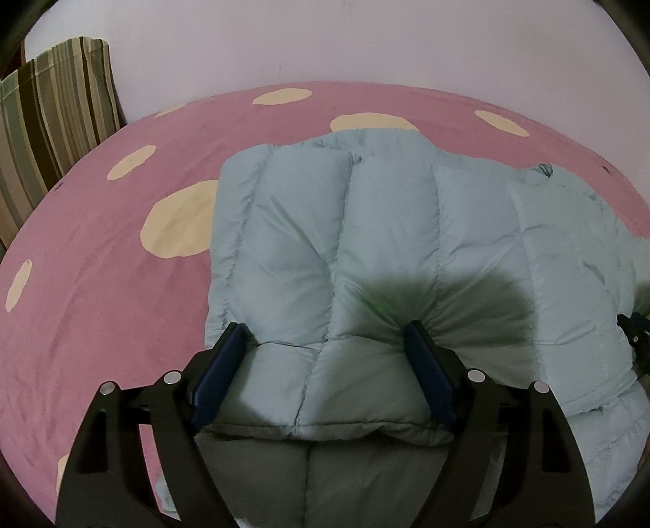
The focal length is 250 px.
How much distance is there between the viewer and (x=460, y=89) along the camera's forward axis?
0.395 metres

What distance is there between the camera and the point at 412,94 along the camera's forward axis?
0.373m

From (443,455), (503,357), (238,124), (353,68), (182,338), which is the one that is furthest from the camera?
(353,68)

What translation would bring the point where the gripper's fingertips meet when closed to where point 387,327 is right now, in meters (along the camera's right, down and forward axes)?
(0.029, -0.007, -0.022)

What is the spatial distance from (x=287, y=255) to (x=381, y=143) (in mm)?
139

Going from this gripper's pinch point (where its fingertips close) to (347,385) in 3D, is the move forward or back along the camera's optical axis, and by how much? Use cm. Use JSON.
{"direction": "back", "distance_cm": 4.1}

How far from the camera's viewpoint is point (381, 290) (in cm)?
11.4

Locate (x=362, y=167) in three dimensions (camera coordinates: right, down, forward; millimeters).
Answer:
(23, -61, 149)

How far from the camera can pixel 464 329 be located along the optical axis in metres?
0.105

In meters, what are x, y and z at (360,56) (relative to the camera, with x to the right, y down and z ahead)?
(0.076, -0.449, 0.398)

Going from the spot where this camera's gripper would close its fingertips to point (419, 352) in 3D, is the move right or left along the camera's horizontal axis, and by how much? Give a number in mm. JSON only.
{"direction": "right", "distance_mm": 38}

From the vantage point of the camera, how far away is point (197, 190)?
210 millimetres

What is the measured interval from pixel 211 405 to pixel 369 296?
81 millimetres

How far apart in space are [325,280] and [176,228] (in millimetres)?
140

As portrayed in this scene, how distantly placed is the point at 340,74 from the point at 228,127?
12.29 inches

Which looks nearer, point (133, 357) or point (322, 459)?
point (322, 459)

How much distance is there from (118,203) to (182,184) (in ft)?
0.334

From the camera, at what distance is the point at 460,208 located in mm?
133

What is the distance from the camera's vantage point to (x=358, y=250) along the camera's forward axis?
0.407ft

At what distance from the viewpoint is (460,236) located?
12.4cm

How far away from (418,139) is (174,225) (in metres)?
0.225

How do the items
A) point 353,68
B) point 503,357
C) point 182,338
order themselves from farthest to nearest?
point 353,68 > point 182,338 > point 503,357

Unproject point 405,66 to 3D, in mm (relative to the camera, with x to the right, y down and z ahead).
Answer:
(173, -428, 392)

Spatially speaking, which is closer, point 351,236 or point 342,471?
point 342,471

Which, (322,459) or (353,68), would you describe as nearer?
(322,459)

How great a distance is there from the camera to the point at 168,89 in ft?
1.627

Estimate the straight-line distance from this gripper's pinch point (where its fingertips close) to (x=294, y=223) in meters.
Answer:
0.059
